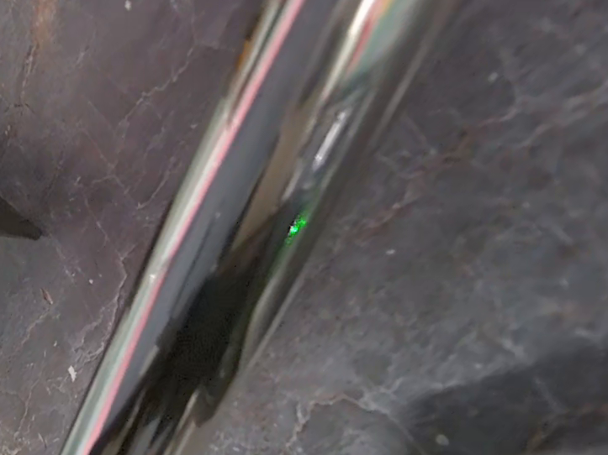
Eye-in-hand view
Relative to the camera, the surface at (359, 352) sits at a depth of 12.0 cm.
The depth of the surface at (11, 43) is 16.4 cm.
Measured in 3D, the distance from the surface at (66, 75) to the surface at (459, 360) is 11.8 cm.
